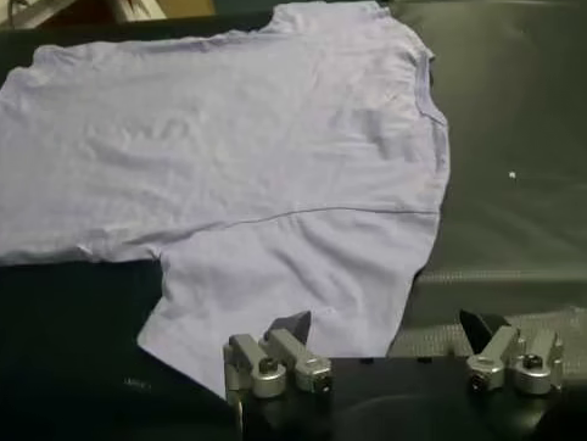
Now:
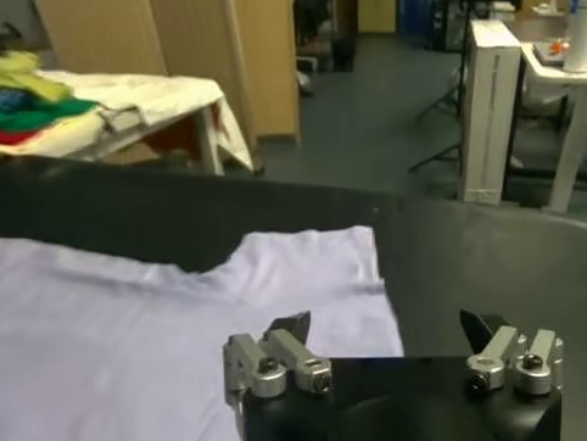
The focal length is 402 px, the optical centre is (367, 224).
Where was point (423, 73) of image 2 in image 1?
out of view
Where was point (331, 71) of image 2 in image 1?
out of view
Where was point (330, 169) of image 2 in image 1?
hidden
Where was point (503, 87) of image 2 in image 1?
out of view
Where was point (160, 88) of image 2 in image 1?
out of view
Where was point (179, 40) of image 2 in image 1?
out of view
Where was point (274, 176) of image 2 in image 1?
hidden
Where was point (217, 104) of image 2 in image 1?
out of view
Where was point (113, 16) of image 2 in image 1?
out of view
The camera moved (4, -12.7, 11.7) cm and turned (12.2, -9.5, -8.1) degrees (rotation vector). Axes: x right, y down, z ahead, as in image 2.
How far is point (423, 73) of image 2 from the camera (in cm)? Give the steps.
Match in image 1: out of view, so can't triangulate
Depth ≈ 460.3 cm
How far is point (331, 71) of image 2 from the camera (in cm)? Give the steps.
Match in image 1: out of view, so can't triangulate
Depth ≈ 478.4 cm
